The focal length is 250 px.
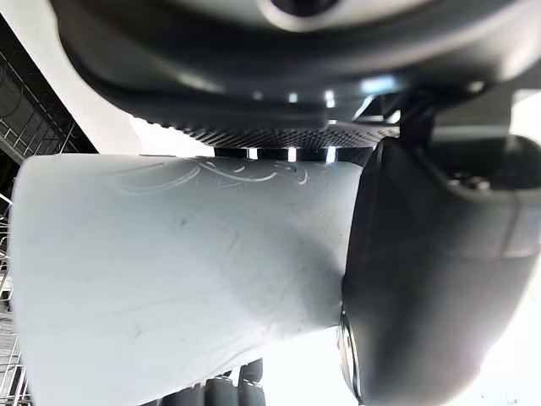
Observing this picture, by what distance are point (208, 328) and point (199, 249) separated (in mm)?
21

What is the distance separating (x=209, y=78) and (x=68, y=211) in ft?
0.158

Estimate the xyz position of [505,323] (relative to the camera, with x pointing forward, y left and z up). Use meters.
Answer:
(0.051, -0.046, -0.022)

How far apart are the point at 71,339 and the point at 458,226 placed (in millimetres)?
83

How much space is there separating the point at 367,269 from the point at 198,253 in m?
0.044

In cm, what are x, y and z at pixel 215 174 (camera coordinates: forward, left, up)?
(7.7, 2.0, 1.3)

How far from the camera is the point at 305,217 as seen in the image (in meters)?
0.079

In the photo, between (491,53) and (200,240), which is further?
(200,240)

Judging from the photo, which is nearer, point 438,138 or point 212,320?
point 438,138

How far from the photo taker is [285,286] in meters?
0.073

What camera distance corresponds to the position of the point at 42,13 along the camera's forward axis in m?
0.122

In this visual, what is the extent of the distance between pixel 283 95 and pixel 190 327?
2.33 inches

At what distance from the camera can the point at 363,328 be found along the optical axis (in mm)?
68

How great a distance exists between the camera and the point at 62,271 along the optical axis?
57 millimetres

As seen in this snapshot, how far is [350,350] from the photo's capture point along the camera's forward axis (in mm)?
74

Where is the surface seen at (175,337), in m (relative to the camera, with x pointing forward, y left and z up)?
(0.063, 0.027, -0.030)

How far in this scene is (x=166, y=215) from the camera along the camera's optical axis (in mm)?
66

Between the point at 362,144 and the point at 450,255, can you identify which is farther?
the point at 362,144

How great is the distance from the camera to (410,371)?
62mm

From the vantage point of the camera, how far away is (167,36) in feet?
0.133

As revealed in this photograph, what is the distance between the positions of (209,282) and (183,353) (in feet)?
0.062
